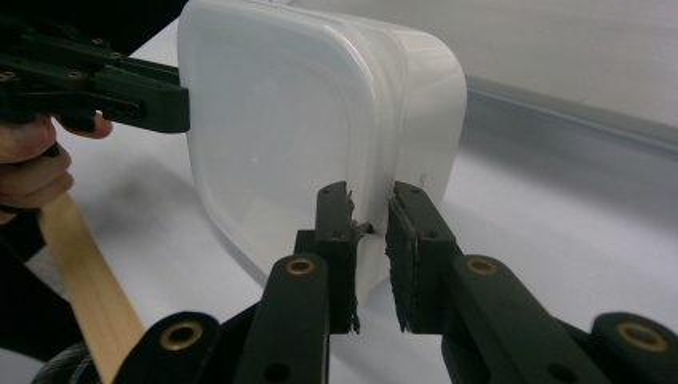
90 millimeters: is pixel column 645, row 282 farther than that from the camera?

Yes.

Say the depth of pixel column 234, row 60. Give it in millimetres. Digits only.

148

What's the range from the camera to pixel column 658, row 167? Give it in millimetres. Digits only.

165

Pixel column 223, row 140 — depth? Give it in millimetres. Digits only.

177

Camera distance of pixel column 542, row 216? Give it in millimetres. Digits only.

170

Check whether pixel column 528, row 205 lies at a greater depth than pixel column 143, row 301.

No.

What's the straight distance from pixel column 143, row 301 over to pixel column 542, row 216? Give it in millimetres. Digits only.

235

